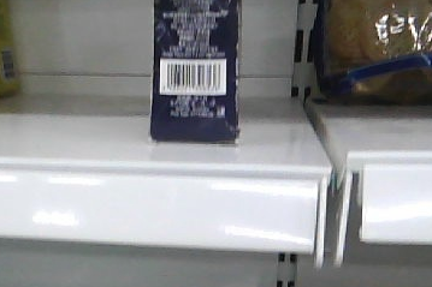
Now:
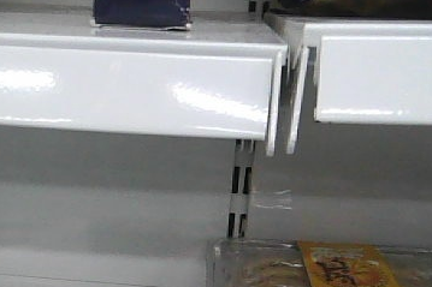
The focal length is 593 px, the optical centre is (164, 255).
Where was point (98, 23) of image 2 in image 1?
[154, 139]
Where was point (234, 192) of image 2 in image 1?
[281, 261]
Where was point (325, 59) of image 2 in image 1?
[368, 186]
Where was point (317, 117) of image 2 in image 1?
[362, 237]
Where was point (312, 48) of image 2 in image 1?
[355, 174]
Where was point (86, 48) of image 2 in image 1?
[146, 174]
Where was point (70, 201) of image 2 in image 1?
[122, 269]
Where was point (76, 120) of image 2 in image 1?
[137, 238]
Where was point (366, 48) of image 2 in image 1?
[406, 177]
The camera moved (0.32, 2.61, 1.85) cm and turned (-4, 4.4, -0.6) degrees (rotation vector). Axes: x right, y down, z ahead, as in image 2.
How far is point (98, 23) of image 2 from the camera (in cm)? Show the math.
In image 1: (154, 139)
Lens distortion: small
Without the rotation = (154, 139) rotated by (4, -4.4, 0.6) degrees = (109, 94)
Parallax in y = 94 − 23 = 71 px
Pixels from centre = 94 − 255 = -161 px
Depth = (focal length × move down − pixels from centre × move ahead) ÷ parallax = (593 × 2.61 − (-161) × 1.85) ÷ 71 = (1547.73 − (-297.85)) ÷ 71 = 1845.58 ÷ 71 = 26.0 cm
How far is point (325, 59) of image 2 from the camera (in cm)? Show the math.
In image 1: (368, 186)
Lens distortion: small
Without the rotation = (368, 186) rotated by (4, -4.4, 0.6) degrees = (321, 148)
Parallax in y = 148 − 59 = 89 px
Pixels from centre = 148 − 255 = -107 px
Depth = (focal length × move down − pixels from centre × move ahead) ÷ parallax = (593 × 2.61 − (-107) × 1.85) ÷ 89 = (1547.73 − (-197.95)) ÷ 89 = 1745.68 ÷ 89 = 19.6 cm
